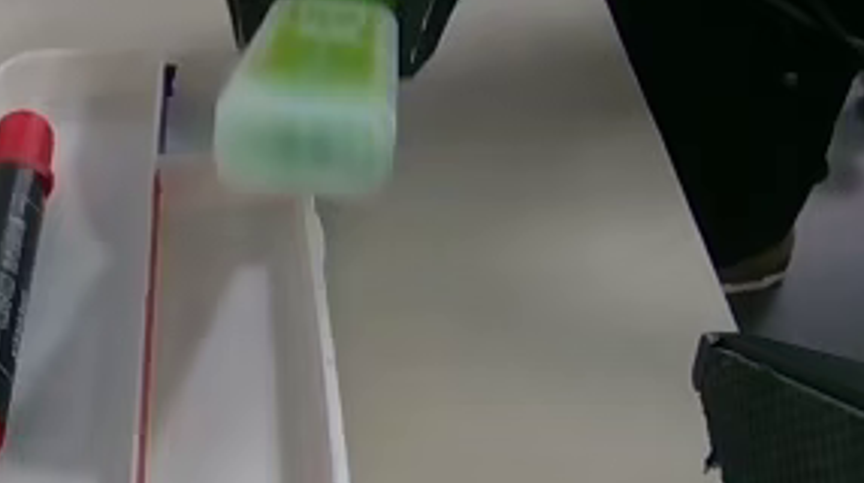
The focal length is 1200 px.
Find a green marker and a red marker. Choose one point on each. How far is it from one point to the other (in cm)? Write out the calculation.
Green marker: at (303, 125), depth: about 21.1 cm
Red marker: at (1, 246), depth: about 26.2 cm
Offset in the image plane: about 6.7 cm
Depth offset = 26.2 - 21.1 = 5.1 cm
Distance = sqrt(offset in the image plane^2 + depth offset^2) = sqrt(6.7^2 + 5.1^2) = 8.4 cm
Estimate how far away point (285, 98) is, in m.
0.213
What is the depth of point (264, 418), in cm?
24.6
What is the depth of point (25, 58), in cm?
34.1
